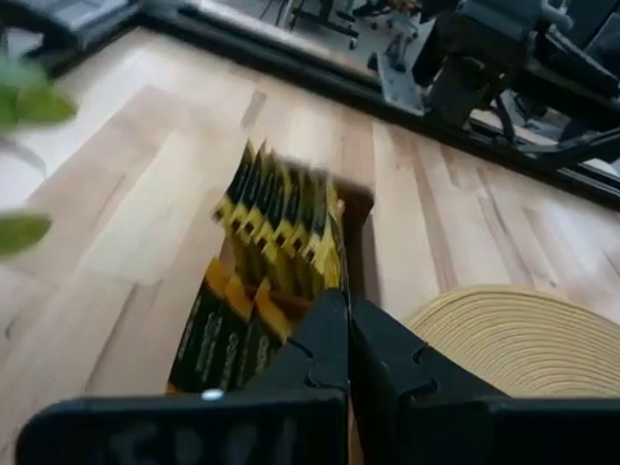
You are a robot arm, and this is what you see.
1. What's the camera's distance to pixel <556, 38> (cm)?
approx. 76.9 centimeters
2. From the camera, how far is pixel <376, 283> (cm)?
approx. 28.0 centimeters
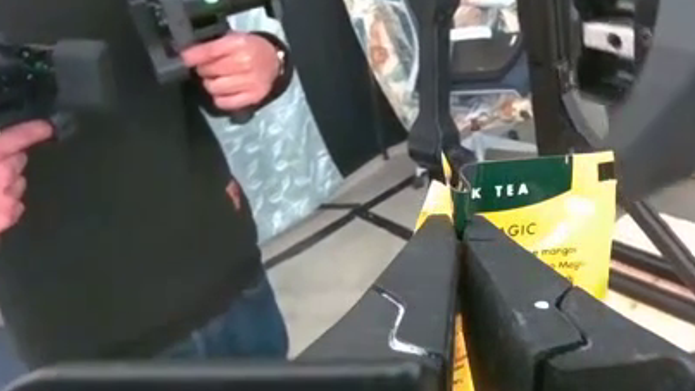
3. What's the camera's distance to pixel <514, 386> (cm)?
approx. 7.2 centimeters
4. From the camera, how far is pixel <449, 117> (cm)?
approx. 85.7 centimeters
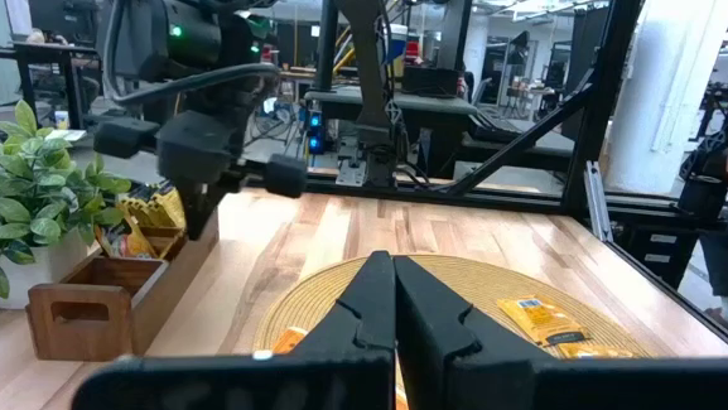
5. What's the camera's distance to pixel <646, 128> (cm)?
approx. 373.1 centimeters
6. From the camera, how far is pixel <695, 178> (cm)?
approx. 75.7 centimeters
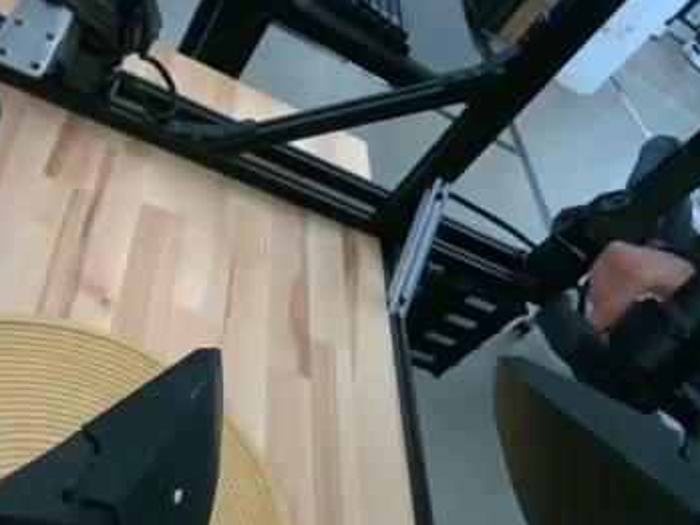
7. What's the camera's distance to pixel <103, 113> (cm)?
approx. 61.5 centimeters
8. From the camera, how far is pixel <111, 202> (cm)?
approx. 56.8 centimeters
